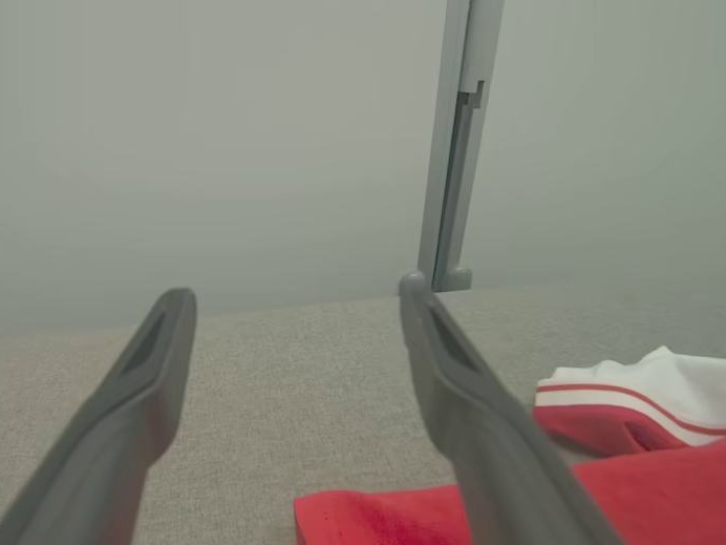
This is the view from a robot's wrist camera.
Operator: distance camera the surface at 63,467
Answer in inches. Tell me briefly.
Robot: From the viewpoint of this photo, the surface at 63,467 is 2.4 inches away.
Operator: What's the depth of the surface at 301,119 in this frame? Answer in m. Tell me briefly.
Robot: Looking through the camera, the surface at 301,119 is about 0.617 metres away.
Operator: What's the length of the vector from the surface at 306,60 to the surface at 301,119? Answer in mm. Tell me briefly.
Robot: The straight-line distance between the surface at 306,60 and the surface at 301,119 is 67 millimetres.
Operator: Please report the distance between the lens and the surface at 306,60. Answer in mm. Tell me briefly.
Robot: The camera is separated from the surface at 306,60 by 589 millimetres.
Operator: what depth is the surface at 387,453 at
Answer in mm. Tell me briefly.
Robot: The surface at 387,453 has a depth from the camera of 270 millimetres.
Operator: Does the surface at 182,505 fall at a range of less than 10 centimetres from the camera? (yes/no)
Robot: No
